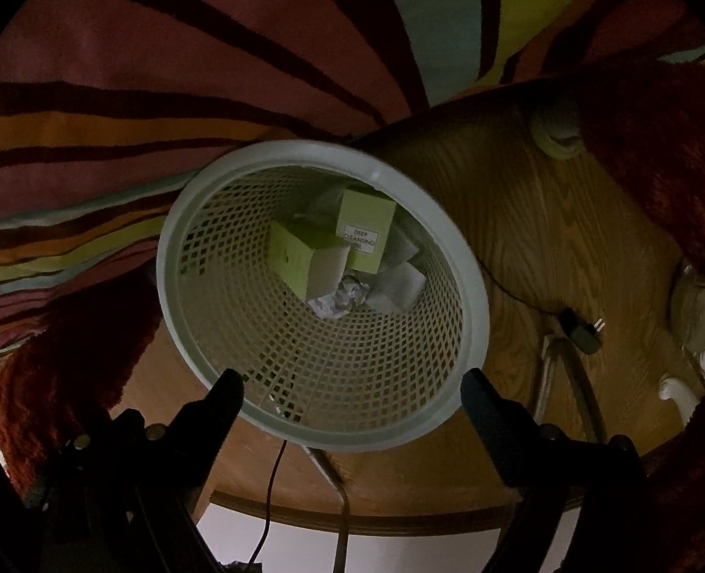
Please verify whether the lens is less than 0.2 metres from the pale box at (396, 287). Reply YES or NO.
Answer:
NO
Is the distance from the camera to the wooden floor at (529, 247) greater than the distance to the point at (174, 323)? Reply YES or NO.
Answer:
YES
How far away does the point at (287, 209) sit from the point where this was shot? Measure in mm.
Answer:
approx. 324 millimetres
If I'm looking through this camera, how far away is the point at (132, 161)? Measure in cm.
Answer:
approx. 8.9 centimetres
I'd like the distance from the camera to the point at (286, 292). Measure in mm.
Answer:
approx. 366 millimetres
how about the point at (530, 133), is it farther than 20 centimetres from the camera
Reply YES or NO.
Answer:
YES
